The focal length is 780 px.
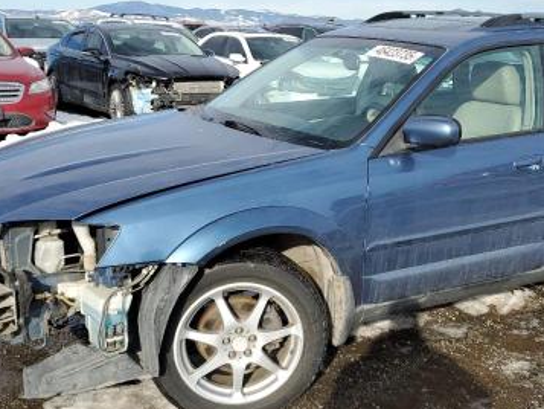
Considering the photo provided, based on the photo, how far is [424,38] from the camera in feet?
13.6

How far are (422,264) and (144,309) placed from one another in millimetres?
1384

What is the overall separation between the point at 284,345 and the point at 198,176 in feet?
2.79

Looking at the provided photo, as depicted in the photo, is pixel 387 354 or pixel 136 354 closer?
pixel 136 354

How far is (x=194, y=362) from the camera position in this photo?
3.42m

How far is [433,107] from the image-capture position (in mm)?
3801

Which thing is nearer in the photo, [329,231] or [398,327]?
[329,231]

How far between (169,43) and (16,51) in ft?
8.08

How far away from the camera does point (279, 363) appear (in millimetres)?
3472

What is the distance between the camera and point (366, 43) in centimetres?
439

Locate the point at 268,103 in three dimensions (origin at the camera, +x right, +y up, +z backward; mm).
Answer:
(-14, 566, -4394)

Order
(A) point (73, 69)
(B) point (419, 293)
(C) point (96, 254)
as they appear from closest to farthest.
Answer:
(C) point (96, 254)
(B) point (419, 293)
(A) point (73, 69)

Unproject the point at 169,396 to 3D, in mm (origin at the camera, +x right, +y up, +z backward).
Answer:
(-419, -791, -3257)

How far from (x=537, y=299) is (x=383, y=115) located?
2.02 meters

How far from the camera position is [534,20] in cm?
448

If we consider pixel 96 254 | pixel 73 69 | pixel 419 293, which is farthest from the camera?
pixel 73 69

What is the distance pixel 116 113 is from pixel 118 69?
635mm

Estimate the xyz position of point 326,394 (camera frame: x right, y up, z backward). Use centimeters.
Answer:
(26, -89, -363)

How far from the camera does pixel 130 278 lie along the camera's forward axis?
3143 millimetres

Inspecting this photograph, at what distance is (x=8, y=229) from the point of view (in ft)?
10.8

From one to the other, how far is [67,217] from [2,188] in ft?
1.87

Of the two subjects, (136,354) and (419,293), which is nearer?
(136,354)

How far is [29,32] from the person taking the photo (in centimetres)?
2158
